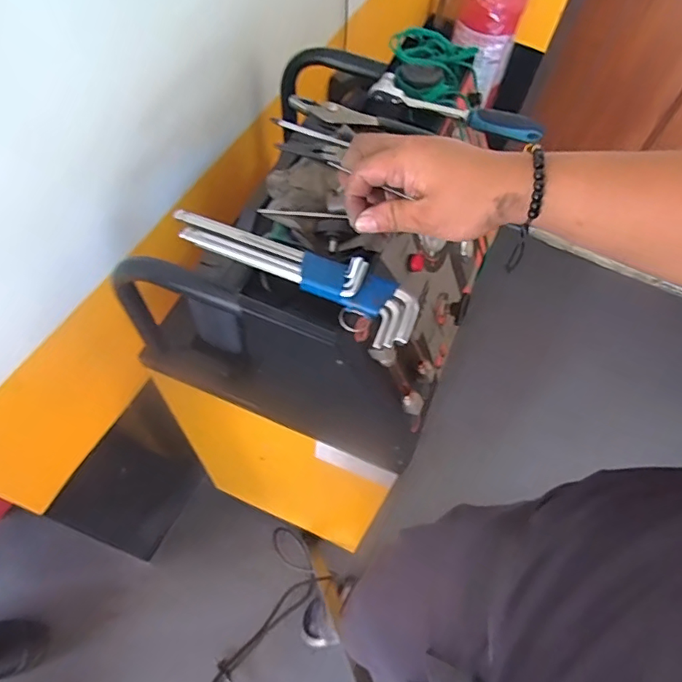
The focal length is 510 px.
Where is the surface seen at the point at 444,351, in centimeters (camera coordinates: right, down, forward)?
(12.7, 1.3, 63.0)

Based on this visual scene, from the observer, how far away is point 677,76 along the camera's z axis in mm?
1243

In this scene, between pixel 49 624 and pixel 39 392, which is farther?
pixel 49 624

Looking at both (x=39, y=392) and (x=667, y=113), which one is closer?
(x=39, y=392)

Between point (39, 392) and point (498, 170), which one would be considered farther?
point (39, 392)

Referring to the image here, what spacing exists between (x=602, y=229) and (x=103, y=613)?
1293mm

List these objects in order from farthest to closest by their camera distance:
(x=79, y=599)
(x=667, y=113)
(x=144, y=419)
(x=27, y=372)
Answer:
(x=667, y=113) → (x=79, y=599) → (x=144, y=419) → (x=27, y=372)

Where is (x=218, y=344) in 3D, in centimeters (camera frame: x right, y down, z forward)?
(-15.5, 0.4, 64.7)

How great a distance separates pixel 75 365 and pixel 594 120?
4.744 feet

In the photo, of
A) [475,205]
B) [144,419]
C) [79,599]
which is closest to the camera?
[475,205]

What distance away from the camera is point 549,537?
0.424 metres

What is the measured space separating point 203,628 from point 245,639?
0.356ft

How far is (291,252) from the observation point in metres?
0.437

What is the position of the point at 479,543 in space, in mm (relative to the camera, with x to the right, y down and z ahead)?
(134, 196, 495)

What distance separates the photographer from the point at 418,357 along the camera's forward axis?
549 millimetres

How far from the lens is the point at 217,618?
119.0cm

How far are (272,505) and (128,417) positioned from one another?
1.216ft

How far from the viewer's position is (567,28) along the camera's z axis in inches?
49.58

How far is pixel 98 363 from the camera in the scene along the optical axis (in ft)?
2.315

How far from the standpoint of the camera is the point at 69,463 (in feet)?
2.372

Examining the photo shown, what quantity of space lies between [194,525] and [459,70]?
111.6 centimetres

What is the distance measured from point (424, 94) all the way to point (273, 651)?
1147 millimetres

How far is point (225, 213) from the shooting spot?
785mm
